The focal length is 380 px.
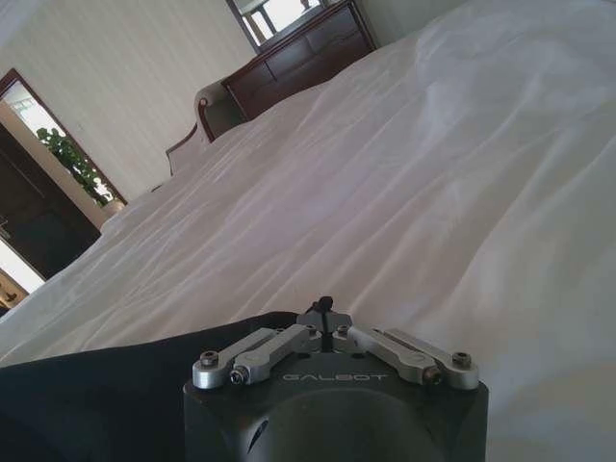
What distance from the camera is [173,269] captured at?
0.466m

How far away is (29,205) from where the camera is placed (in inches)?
168.42

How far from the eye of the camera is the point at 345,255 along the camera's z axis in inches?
11.51

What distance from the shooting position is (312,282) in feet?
0.941

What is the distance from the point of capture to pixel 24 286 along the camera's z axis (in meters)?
4.311

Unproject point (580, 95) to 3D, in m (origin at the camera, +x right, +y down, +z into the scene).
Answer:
(0.210, -0.105, 0.282)

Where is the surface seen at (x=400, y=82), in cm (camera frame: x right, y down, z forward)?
(15.9, -24.7, 61.0)

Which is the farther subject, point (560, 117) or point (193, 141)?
point (193, 141)

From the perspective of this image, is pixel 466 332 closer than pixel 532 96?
Yes

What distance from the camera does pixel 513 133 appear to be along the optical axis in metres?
0.296

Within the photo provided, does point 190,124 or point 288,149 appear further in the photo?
point 190,124

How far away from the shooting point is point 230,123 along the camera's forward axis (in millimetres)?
3151

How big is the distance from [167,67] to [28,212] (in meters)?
2.404

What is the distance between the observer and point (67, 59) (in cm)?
364.1

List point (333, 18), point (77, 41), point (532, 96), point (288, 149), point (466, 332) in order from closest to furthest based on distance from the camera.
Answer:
1. point (466, 332)
2. point (532, 96)
3. point (288, 149)
4. point (333, 18)
5. point (77, 41)

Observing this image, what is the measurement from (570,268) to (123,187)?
15.657ft

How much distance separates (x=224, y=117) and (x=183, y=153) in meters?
0.924

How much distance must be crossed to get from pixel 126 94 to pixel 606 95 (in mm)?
4189

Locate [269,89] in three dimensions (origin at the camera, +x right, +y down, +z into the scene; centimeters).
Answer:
(-25.7, -113.1, 292.8)

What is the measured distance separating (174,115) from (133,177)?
98.1 cm

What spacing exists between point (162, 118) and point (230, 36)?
1117mm

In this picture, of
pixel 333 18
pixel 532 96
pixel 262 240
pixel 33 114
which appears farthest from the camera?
pixel 33 114

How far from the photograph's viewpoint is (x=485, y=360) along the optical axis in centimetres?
15.2
